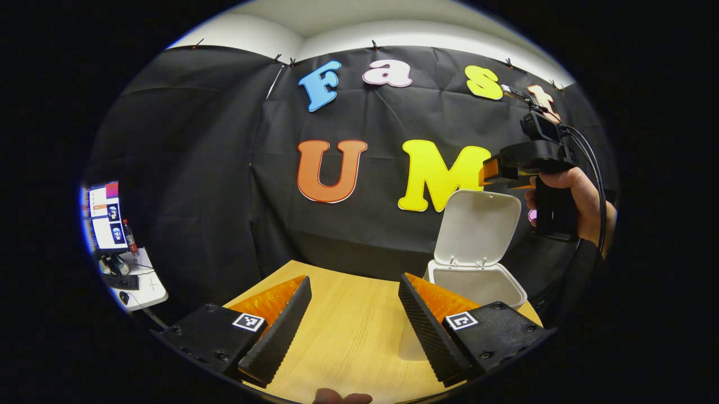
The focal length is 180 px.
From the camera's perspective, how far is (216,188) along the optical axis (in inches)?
22.90

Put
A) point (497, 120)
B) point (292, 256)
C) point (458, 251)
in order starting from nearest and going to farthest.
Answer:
point (458, 251), point (497, 120), point (292, 256)

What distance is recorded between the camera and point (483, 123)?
453mm

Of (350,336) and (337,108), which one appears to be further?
(337,108)

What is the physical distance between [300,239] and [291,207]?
0.15m

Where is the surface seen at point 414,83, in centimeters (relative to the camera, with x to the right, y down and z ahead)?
(20.9, -51.1, 48.9)

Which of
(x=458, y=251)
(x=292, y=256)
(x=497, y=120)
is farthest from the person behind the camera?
(x=292, y=256)

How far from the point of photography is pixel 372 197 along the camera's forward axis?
0.59 metres

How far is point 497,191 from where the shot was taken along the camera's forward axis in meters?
0.47

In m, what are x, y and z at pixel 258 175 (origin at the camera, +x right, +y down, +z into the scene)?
(-0.433, -0.151, 0.687)

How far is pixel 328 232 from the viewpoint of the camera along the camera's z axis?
650mm

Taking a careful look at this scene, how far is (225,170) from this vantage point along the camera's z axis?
604mm

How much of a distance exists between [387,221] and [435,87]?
0.59 metres

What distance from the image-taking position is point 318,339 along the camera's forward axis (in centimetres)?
29.2

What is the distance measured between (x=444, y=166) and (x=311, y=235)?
54.7 centimetres

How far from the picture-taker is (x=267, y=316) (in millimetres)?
71

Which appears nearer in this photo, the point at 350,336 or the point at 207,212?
the point at 350,336

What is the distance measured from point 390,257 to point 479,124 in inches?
24.88

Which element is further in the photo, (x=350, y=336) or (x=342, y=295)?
(x=342, y=295)

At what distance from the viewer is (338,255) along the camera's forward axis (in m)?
0.65

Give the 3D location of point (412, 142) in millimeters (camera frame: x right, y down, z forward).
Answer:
(176, -230, 526)

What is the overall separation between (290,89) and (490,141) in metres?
0.86

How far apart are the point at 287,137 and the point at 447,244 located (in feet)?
2.28
